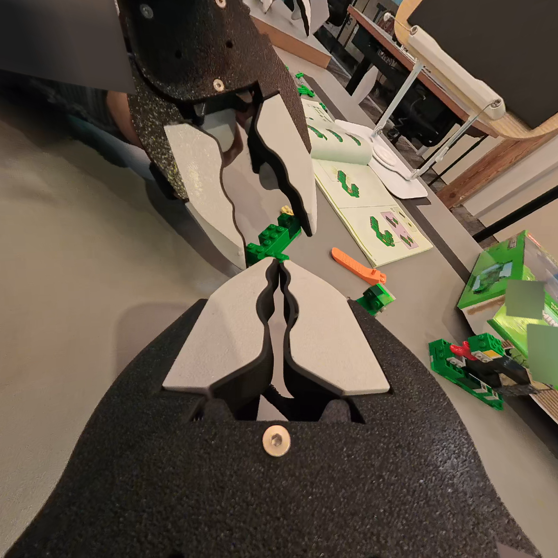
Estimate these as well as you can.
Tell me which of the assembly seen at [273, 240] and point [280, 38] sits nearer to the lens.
The assembly seen at [273, 240] is in front.
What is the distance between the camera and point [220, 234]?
14.7 cm or so.
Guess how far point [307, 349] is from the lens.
Roughly 7.4 cm from the viewpoint.
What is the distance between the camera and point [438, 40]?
37.8 cm or so.
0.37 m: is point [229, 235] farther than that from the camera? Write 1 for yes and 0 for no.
0
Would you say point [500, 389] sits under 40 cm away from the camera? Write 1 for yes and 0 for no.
1
